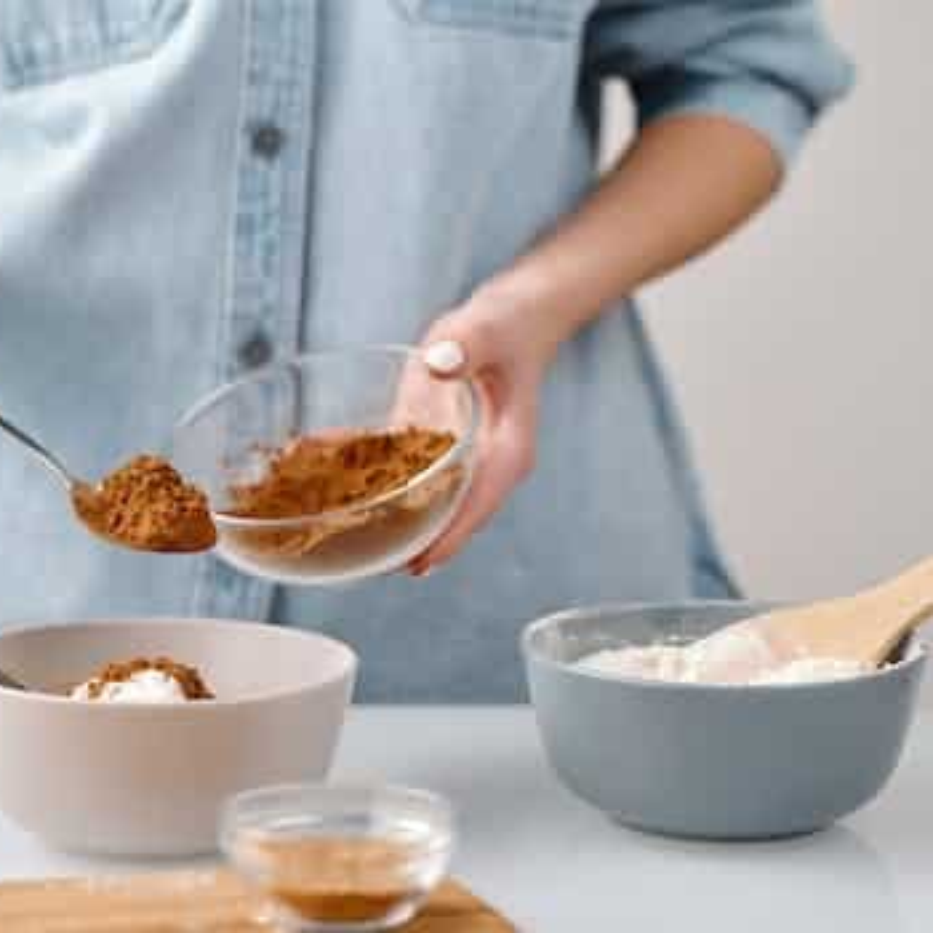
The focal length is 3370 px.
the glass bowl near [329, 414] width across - 0.4 feet.
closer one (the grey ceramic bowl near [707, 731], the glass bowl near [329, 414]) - The grey ceramic bowl.
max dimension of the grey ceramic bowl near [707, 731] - 0.4 feet.
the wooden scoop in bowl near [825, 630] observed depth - 4.1 feet.
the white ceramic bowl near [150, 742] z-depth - 3.9 feet.
